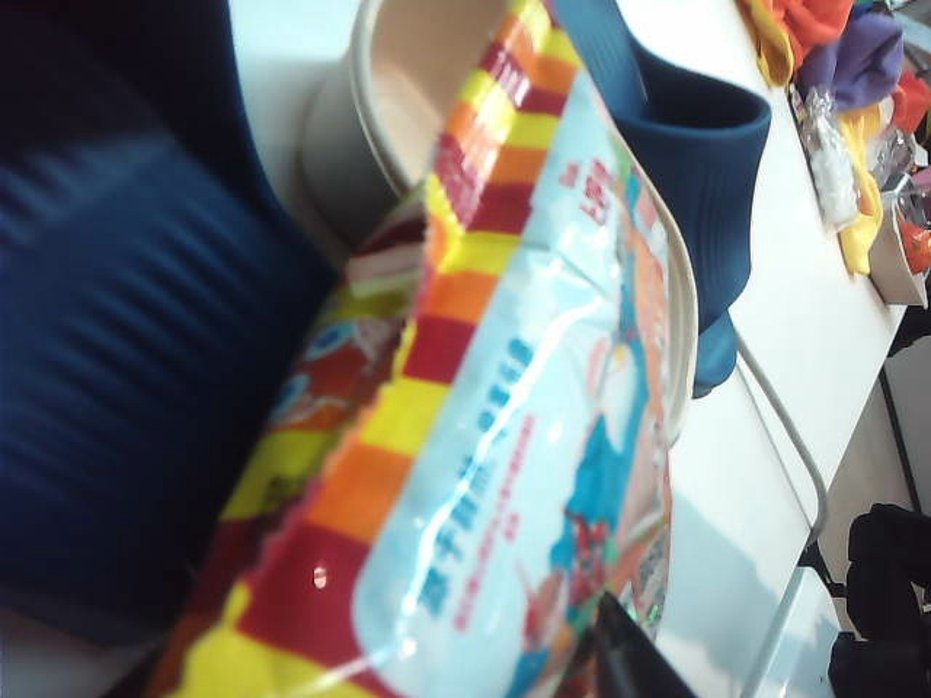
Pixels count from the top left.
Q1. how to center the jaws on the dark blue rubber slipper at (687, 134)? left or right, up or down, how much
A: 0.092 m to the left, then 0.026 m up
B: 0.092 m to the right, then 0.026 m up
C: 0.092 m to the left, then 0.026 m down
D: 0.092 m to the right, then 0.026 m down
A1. B: 0.092 m to the right, then 0.026 m up

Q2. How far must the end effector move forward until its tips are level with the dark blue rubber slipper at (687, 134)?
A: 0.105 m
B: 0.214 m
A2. B: 0.214 m

